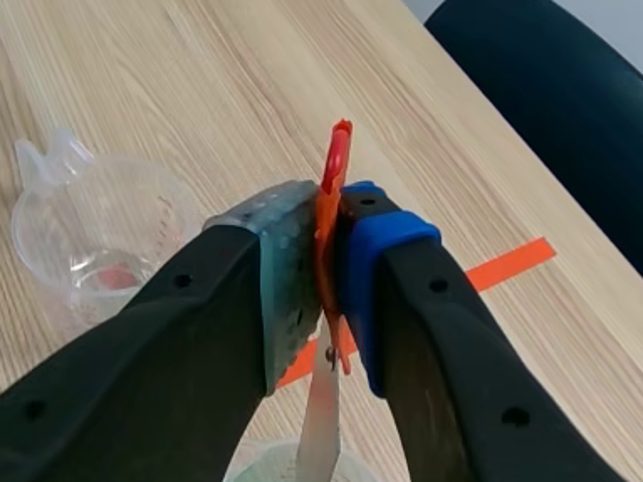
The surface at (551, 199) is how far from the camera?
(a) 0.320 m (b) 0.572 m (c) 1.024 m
(b) 0.572 m
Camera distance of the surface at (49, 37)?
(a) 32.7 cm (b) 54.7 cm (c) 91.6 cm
(b) 54.7 cm
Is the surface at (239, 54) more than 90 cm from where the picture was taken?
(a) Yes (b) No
(b) No
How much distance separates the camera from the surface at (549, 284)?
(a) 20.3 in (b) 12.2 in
(a) 20.3 in
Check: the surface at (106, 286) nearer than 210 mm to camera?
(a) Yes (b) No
(b) No
